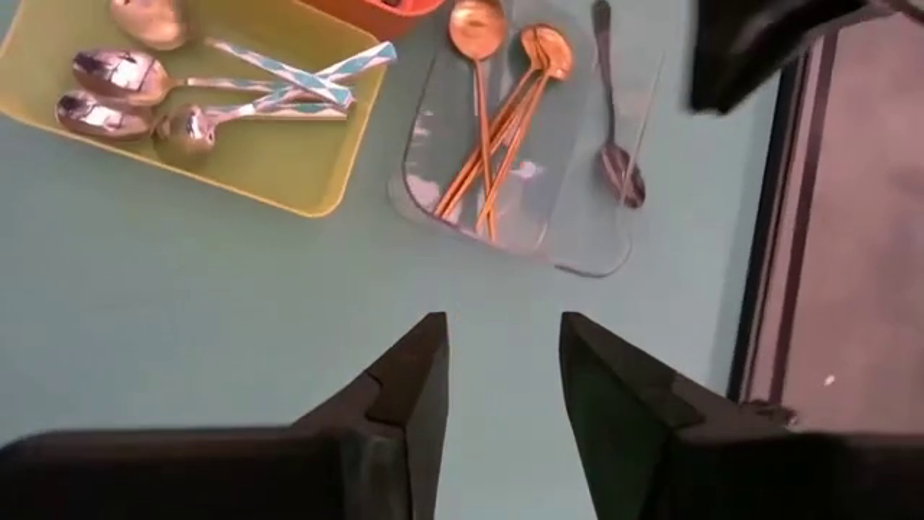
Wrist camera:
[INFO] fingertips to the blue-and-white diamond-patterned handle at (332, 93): 0.259 m.
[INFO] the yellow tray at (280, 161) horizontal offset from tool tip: 0.140 m left.
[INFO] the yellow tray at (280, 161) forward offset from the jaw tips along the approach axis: 0.248 m.
